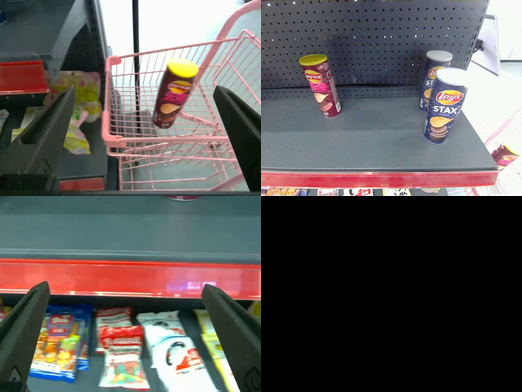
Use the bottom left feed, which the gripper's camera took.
<question>The lower-shelf packets at (119, 352) are how far from the camera, in m? A rough figure will do. Tell me briefly.</question>
<answer>Depth: 0.47 metres.</answer>
<question>How far is the lower-shelf packets at (119, 352) away from the point at (255, 383), in m? A rough figure will do. Tell me briefly.</question>
<answer>~0.41 metres</answer>
<question>Which is farther away in this picture, the point at (255, 383) or the point at (167, 255)? Tell me briefly.</question>
<answer>Farther: the point at (167, 255)</answer>
<question>The point at (216, 354): less than 0.2 metres from camera?</question>
<answer>nope</answer>
<question>If you measured from the camera, would the point at (194, 351) or the point at (256, 298) be closer? Tell me briefly.</question>
<answer>The point at (256, 298).</answer>
